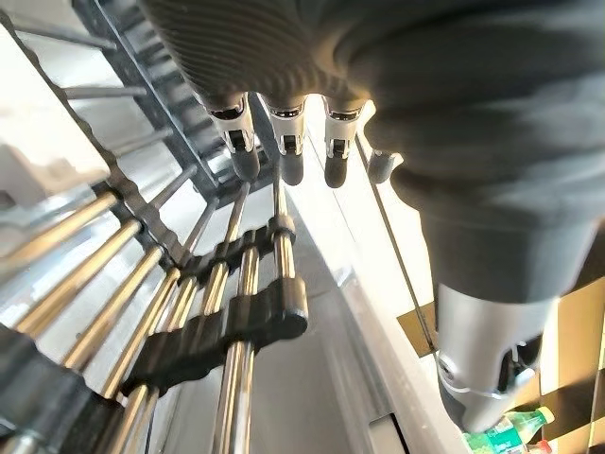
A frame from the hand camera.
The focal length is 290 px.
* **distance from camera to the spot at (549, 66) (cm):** 4.1
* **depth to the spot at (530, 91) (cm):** 4.3
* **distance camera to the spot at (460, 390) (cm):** 7.8
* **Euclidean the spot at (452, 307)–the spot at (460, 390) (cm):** 2.7
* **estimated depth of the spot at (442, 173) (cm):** 5.4
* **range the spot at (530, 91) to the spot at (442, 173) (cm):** 1.7
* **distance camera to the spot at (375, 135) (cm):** 6.3
